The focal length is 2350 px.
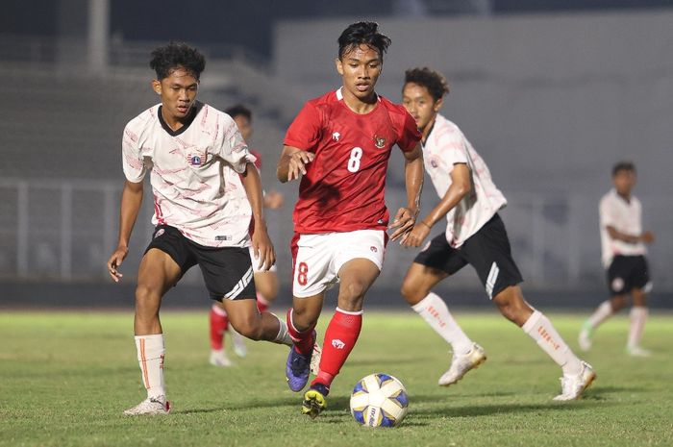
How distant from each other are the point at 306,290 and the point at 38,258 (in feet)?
126

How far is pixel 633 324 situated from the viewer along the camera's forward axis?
29.9 m

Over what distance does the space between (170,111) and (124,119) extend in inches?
2062

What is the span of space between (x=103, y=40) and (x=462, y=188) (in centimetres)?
5122

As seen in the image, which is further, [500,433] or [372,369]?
[372,369]

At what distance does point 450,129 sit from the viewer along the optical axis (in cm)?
1780

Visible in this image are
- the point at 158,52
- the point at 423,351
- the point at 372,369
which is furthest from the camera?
the point at 423,351

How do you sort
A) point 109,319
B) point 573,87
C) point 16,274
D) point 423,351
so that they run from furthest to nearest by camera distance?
point 573,87, point 16,274, point 109,319, point 423,351

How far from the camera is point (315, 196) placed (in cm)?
1435

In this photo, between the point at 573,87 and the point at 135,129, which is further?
the point at 573,87

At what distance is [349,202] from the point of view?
14.2 meters

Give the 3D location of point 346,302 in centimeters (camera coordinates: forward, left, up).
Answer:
(1351, -6, -45)

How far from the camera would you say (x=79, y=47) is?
6769 centimetres

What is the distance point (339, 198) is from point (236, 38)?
211 feet

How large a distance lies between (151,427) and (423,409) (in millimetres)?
3259

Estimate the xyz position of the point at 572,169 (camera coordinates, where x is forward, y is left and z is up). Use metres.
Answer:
(67.50, -6.78, 1.55)

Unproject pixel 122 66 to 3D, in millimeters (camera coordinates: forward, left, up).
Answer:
(67437, 6138, 4496)

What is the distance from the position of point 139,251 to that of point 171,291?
149cm

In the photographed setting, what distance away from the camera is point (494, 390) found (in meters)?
18.7

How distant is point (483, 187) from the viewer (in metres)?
18.1

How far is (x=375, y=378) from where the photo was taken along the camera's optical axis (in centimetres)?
1340

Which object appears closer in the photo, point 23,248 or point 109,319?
point 109,319

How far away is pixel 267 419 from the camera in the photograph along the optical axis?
1373 cm
